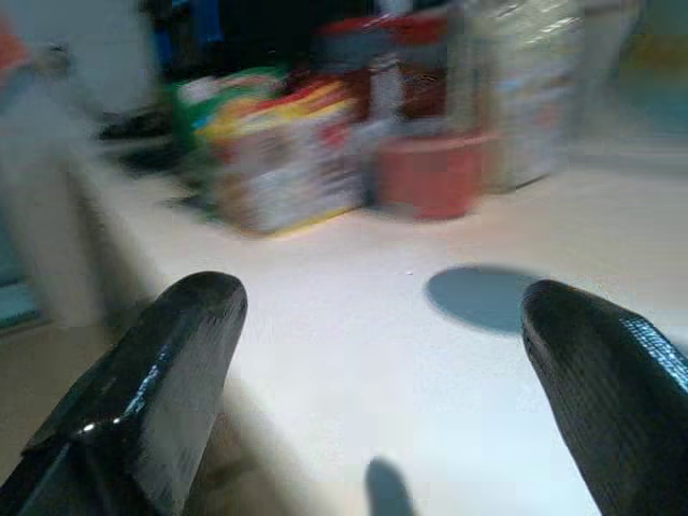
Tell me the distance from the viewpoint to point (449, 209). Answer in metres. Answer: Maybe 0.42 m.
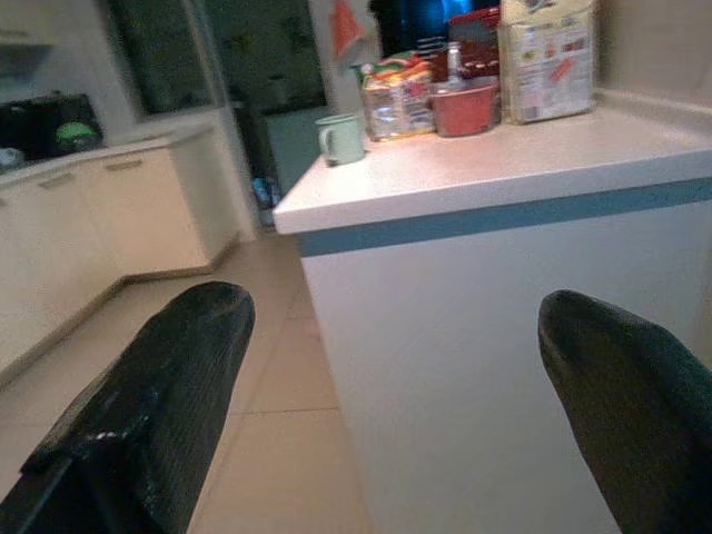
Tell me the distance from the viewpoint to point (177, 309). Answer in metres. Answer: Maybe 0.08 m.
